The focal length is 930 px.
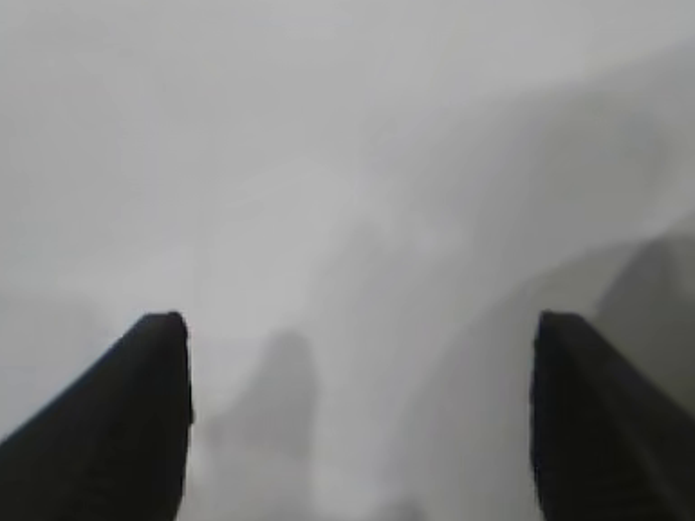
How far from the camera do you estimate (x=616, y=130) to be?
0.312 metres

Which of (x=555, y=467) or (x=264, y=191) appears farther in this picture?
(x=264, y=191)

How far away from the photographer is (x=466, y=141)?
301mm

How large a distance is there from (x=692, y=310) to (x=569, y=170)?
59 mm

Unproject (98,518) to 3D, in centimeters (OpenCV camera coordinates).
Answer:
(-2.2, 2.3, 8.7)

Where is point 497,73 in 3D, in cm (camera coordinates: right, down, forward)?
(5.1, -6.3, 31.0)

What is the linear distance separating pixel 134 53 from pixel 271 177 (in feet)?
0.194

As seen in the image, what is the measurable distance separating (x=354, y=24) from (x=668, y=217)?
4.80 inches

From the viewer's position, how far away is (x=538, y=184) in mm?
302

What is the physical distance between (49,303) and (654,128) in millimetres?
202

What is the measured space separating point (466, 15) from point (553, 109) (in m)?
0.044

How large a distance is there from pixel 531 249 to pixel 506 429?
2.22 inches

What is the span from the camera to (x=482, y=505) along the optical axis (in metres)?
0.273

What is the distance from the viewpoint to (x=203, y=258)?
277 mm

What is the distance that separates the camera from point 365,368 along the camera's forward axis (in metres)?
0.281

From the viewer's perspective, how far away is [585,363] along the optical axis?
0.347 feet

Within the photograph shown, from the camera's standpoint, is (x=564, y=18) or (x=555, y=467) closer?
(x=555, y=467)

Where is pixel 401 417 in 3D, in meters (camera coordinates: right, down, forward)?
(0.016, 0.045, 0.278)

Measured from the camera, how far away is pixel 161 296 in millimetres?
271

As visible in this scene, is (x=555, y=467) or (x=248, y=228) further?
(x=248, y=228)

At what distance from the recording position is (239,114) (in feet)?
0.961
